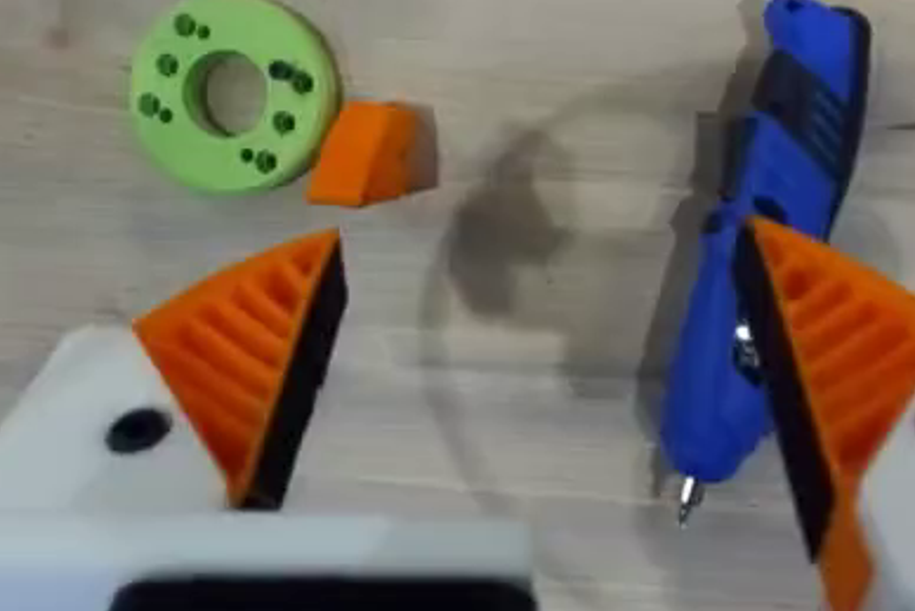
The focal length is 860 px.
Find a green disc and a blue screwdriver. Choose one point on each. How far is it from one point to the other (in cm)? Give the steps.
Green disc: at (229, 24), depth ≈ 37.3 cm
Blue screwdriver: at (795, 147), depth ≈ 34.4 cm
Difference in the image plane ≈ 24.2 cm
Depth difference = 37.3 - 34.4 = 2.9 cm
Total distance = sqrt(difference in the image plane^2 + depth difference^2) = sqrt(24.2^2 + 2.9^2) = 24.4 cm
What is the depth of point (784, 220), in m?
0.343
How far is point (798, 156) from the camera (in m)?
0.344
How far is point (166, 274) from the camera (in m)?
0.402
